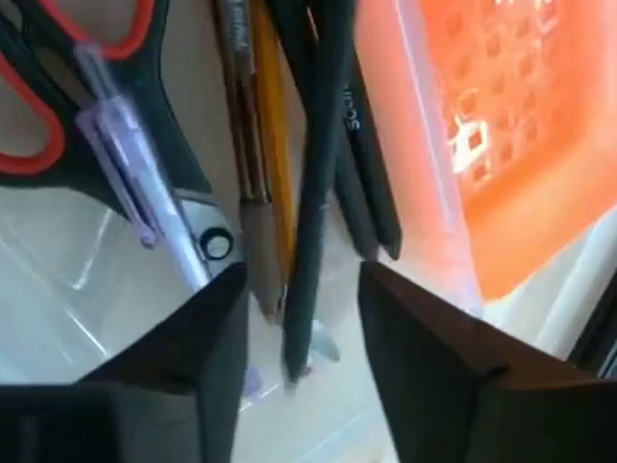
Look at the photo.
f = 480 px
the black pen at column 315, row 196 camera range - 14.1 cm
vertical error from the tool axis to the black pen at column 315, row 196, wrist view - up: 1.0 cm
